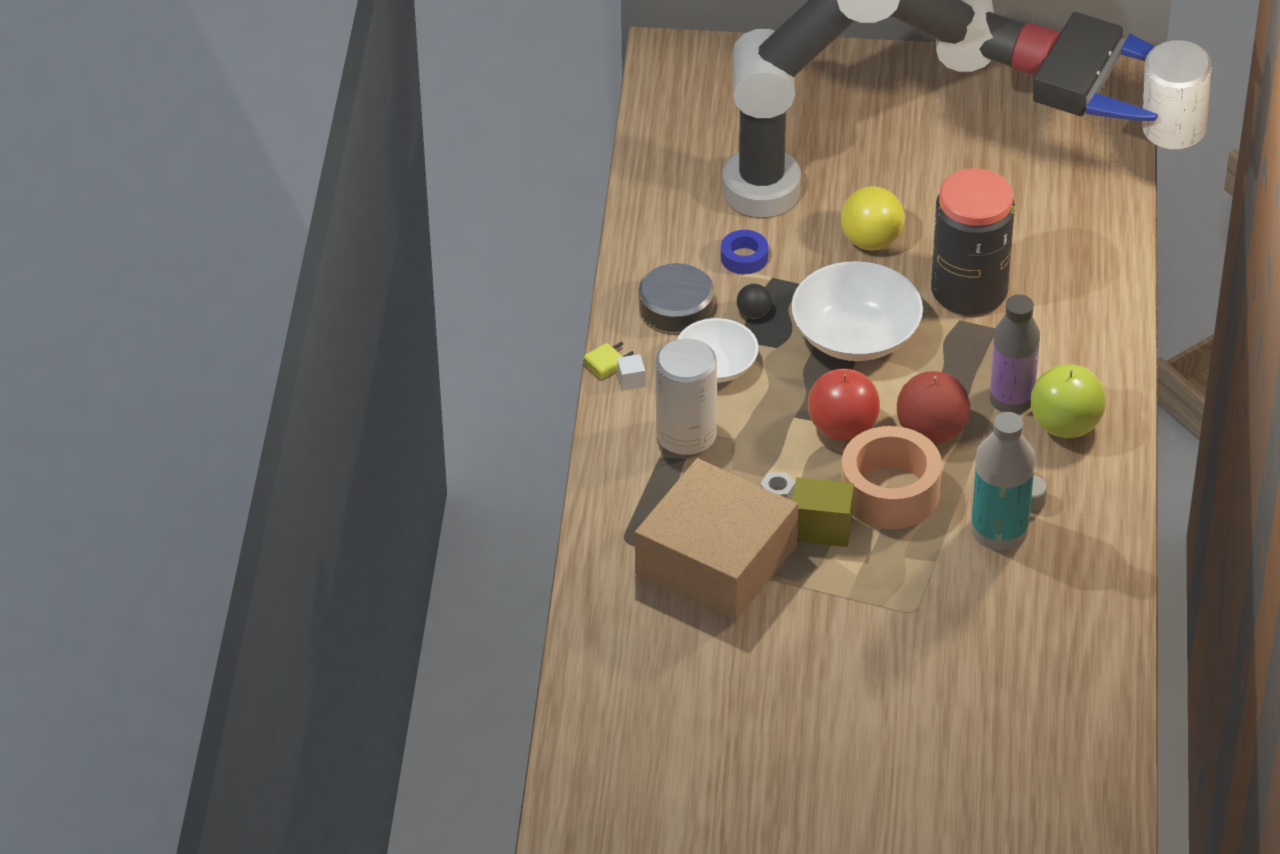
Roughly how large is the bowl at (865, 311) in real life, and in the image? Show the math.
True size ≈ 14.4 cm
Endpoints: (792, 311), (921, 311)
Size in the image = 921 - 792 = 129 px
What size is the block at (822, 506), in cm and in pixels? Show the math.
True size ≈ 6.7 cm
Endpoints: (818, 543), (825, 480)
Size in the image = √((825 - 818)² + (543 - 480)²) = 63 px
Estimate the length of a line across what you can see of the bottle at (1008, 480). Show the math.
True size ≈ 6.1 cm
Endpoints: (974, 478), (1032, 483)
Size in the image = √((1032 - 974)² + (483 - 478)²) = 58 px
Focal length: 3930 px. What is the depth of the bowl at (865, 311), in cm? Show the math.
Distance from the camera = focal length · true size / size in the image = 3930 · 14.4 / 129 = 438.7 cm
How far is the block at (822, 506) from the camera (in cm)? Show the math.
Distance from the camera = focal length · true size / size in the image = 3930 · 6.7 / 63 = 418.0 cm
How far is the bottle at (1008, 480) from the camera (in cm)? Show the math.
Distance from the camera = focal length · true size / size in the image = 3930 · 6.1 / 58 = 413.3 cm
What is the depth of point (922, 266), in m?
4.489
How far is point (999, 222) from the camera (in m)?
4.339
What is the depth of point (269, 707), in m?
4.009
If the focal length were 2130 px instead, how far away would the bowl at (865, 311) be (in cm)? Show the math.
Distance from the camera = focal length · true size / size in the image = 2130 · 14.4 / 129 = 237.8 cm
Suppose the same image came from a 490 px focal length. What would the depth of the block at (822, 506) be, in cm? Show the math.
Distance from the camera = focal length · true size / size in the image = 490 · 6.7 / 63 = 52.1 cm
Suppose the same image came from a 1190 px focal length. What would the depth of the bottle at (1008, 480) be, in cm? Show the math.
Distance from the camera = focal length · true size / size in the image = 1190 · 6.1 / 58 = 125.2 cm
